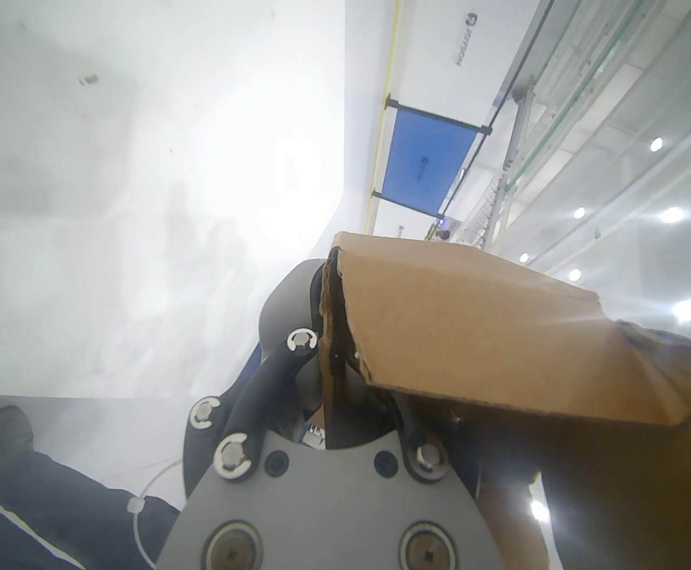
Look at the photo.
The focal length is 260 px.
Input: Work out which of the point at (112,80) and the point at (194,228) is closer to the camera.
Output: Of the point at (112,80) and the point at (194,228), the shallower in depth is the point at (112,80).
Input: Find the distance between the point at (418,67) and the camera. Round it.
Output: The distance from the camera to the point at (418,67) is 235 centimetres.
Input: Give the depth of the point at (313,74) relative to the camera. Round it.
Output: The estimated depth of the point at (313,74) from the camera is 37 centimetres.
